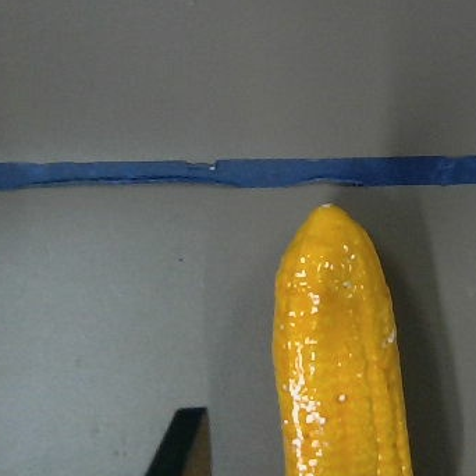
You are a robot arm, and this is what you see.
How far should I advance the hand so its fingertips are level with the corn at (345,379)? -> 1.4 inches.
